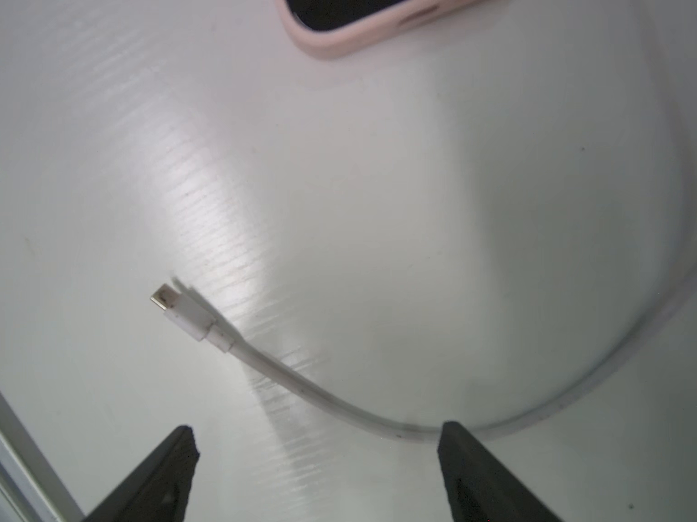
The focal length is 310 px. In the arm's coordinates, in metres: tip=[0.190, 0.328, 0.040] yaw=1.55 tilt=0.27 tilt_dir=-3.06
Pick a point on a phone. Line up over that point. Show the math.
Phone: at (333, 27)
Going straight down, the gripper lands at: (318, 387)
Offset right in the image ≈ 0.004 m
Offset up in the image ≈ 0.118 m
Image right, in the arm's axes = (cos(yaw), sin(yaw)) = (cos(1.55), sin(1.55)) = (0.021, 1.000)
Image up, in the arm's axes = (-sin(yaw), cos(yaw)) = (-1.000, 0.021)
Move = offset right × image right + offset up × image up = 0.004 × (0.021, 1.000) + 0.118 × (-1.000, 0.021) = (-0.118, 0.006) m
New position = tip + move = (0.190, 0.328) + (-0.118, 0.006) = (0.072, 0.334) m
Distance to move = √((-0.118)² + 0.006²) = 0.118 m
Lined up already (within 0.02 m)? 0.118 ≥ 0.02, so no
